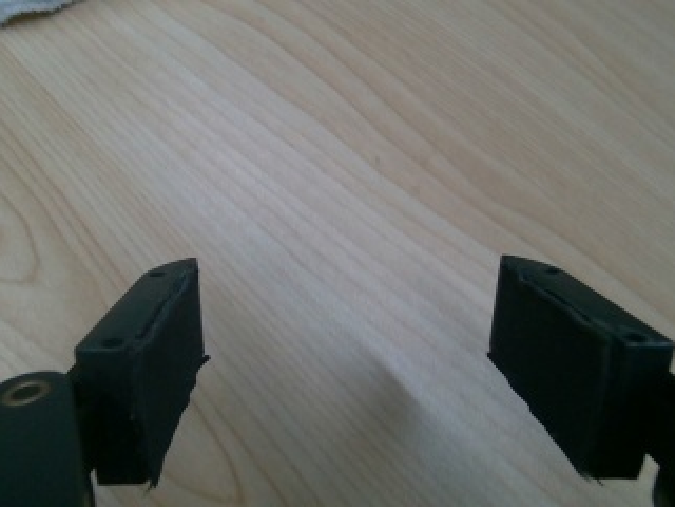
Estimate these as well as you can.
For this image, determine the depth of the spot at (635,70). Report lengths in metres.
0.219 m.
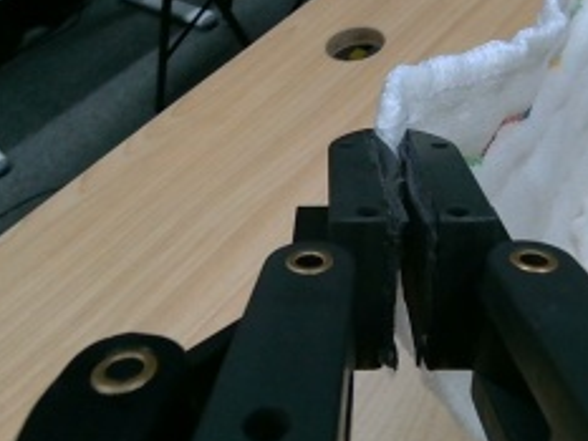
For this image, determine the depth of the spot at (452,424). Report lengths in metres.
0.241 m.
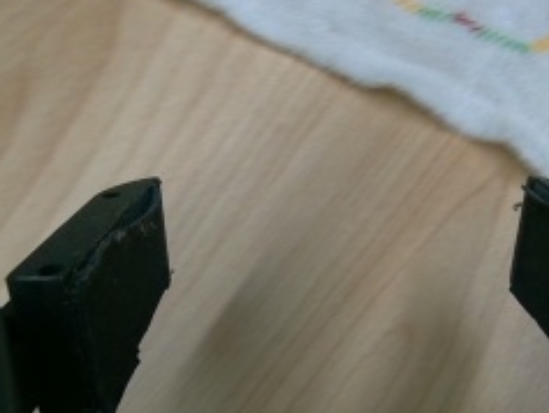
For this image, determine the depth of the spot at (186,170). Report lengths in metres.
0.136 m.
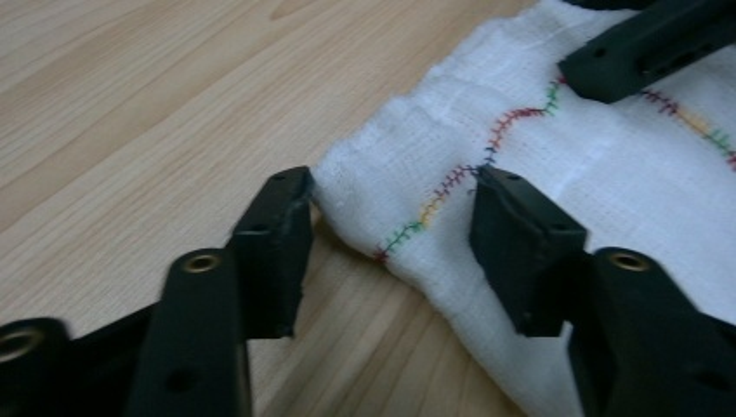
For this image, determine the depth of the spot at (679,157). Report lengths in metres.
0.110 m.
